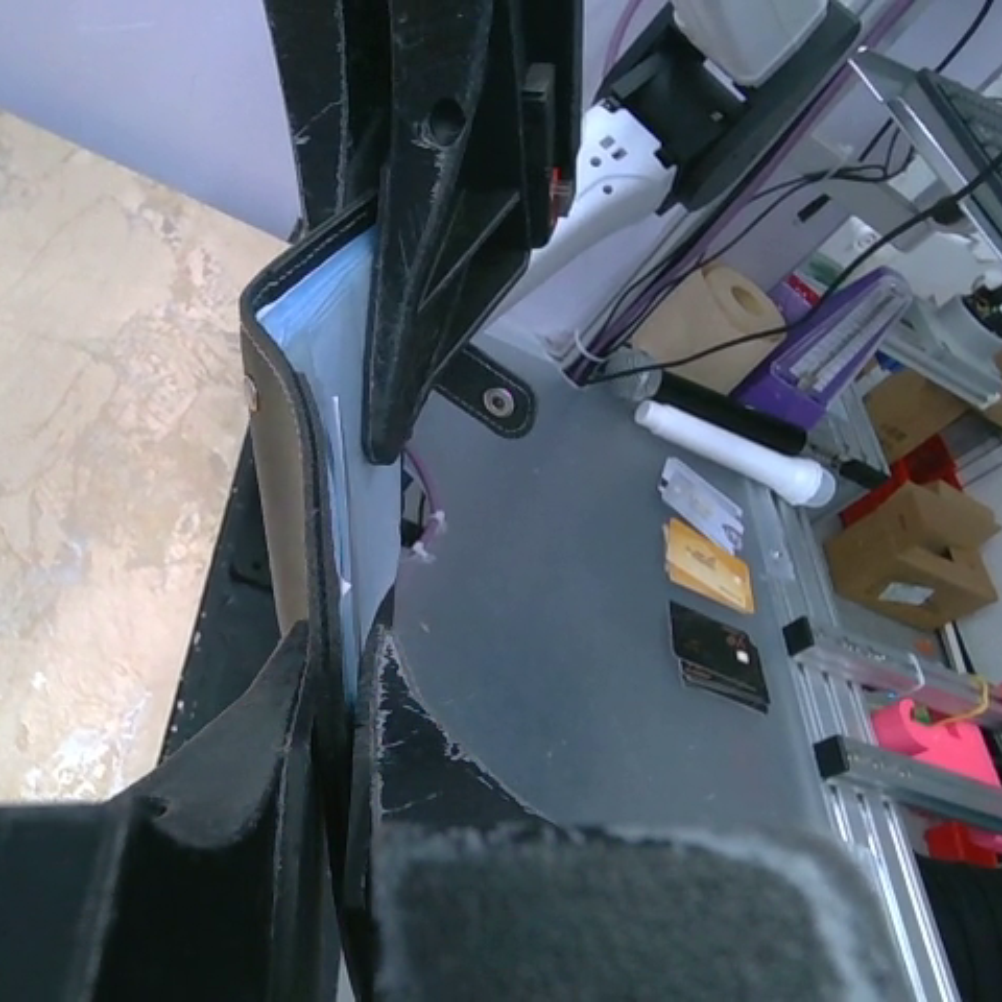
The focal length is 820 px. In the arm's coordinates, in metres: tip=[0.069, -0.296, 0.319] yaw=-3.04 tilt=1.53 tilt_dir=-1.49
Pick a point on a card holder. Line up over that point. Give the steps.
Card holder: pixel (305, 418)
Spot straight below the gripper: (83, 949)
Error right in the image ≈ -0.023 m (as if seen from straight overhead; perspective puts the point's pixel right of the landing spot)
Error up in the image ≈ 0.014 m
Image right, in the arm's axes = (cos(yaw), sin(yaw)) = (cos(-3.04), sin(-3.04)) = (-0.995, -0.101)
Image up, in the arm's axes = (-sin(yaw), cos(yaw)) = (0.101, -0.995)
Move = error right · image right + error up · image up = -0.023 · (-0.995, -0.101) + 0.014 · (0.101, -0.995) = (0.024, -0.012) m
New position = tip + move = (0.069, -0.296) + (0.024, -0.012) = (0.093, -0.308) m
Distance to move = √(0.024² + (-0.012)²) = 0.027 m
Lined up to begin with (within 0.02 m)? 0.027 ≥ 0.02, so no
